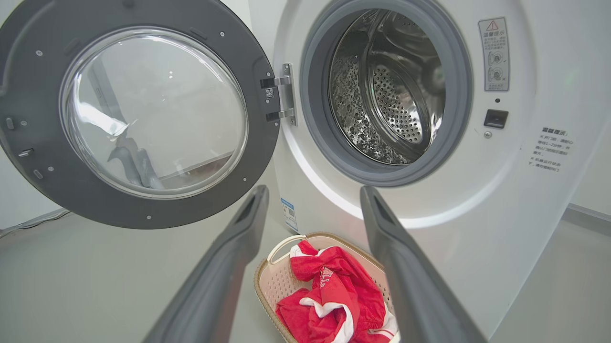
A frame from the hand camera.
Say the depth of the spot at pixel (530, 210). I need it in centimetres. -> 27.5 centimetres
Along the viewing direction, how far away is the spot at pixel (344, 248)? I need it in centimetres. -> 54.8 centimetres
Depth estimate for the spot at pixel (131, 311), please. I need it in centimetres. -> 56.9 centimetres
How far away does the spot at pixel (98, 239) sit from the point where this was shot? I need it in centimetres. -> 80.7 centimetres
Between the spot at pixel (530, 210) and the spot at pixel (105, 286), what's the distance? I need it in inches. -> 37.7 inches
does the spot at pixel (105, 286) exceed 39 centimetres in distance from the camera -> Yes
